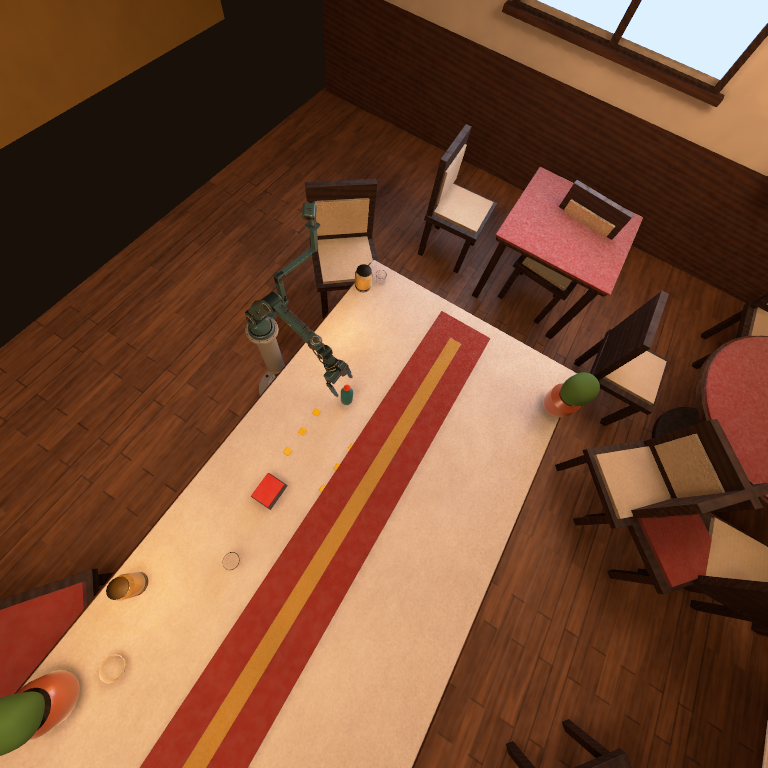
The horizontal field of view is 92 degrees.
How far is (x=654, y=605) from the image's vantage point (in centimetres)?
258.0

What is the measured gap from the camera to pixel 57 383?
274.2 centimetres

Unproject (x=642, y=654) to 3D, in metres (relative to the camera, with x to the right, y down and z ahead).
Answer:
(1.714, 1.794, 2.456)

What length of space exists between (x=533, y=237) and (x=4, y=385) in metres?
4.029

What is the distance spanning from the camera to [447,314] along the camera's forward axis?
93.93 inches

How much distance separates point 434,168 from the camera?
13.313 ft

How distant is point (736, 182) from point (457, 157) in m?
2.374

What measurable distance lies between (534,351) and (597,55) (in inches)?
100.86

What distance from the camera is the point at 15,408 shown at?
2643 millimetres

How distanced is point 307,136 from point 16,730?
4788mm

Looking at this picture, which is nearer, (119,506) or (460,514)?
(460,514)

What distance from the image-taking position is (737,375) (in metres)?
2.440

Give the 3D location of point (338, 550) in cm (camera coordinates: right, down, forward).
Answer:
(-22.0, 80.6, 179.3)

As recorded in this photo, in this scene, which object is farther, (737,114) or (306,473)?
(737,114)

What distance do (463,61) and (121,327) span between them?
3.827 meters

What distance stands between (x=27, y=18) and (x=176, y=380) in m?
3.545

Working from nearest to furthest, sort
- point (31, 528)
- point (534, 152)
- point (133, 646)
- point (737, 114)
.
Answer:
point (133, 646)
point (31, 528)
point (737, 114)
point (534, 152)

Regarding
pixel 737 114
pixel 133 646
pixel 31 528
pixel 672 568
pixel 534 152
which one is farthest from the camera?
pixel 534 152

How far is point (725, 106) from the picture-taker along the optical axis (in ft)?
9.116

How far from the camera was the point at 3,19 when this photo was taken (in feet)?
10.260

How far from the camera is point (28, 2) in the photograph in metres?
3.200

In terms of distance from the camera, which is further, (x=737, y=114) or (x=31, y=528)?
(x=737, y=114)

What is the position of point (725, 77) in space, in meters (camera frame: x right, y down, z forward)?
(2.427, -2.179, 2.633)
